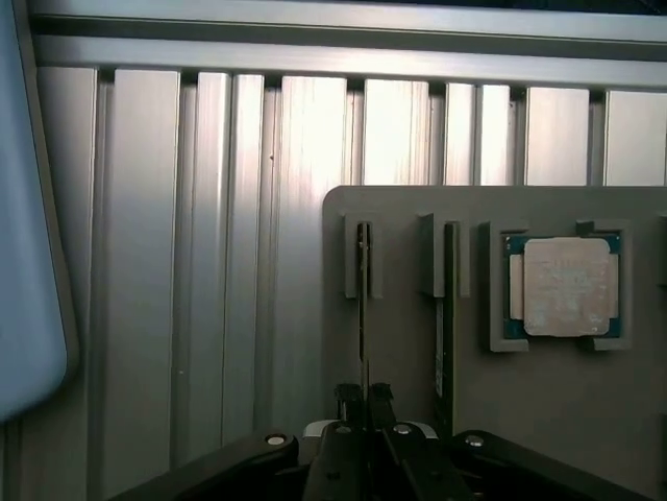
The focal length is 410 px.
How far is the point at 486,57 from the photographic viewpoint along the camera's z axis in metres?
0.200

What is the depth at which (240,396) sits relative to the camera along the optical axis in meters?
0.194

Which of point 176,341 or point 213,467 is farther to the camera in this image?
point 176,341

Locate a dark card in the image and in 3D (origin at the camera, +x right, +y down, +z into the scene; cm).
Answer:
[445,314], at (4.8, 2.5, 17.5)

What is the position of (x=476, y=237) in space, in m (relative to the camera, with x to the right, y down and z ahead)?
(0.067, -0.008, 0.190)

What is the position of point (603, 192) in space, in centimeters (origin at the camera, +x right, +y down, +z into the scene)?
(13.0, -3.0, 19.4)

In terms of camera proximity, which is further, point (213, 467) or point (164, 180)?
point (164, 180)

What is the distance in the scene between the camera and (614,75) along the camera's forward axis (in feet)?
0.658

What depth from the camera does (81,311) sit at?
19.2cm

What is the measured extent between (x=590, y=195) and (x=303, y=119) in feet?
0.465

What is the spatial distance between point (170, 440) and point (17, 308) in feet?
0.290

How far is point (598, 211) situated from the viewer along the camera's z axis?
194mm

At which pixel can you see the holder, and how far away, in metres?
(401, 344), 0.191 metres

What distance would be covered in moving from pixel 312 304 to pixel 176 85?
0.123 m

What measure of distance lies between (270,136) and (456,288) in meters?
0.112

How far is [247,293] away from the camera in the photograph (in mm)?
195

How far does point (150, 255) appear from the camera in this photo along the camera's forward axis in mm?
193

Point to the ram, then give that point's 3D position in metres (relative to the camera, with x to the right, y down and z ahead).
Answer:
(362, 281), at (0.012, 0.011, 0.172)

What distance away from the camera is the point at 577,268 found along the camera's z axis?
0.179m
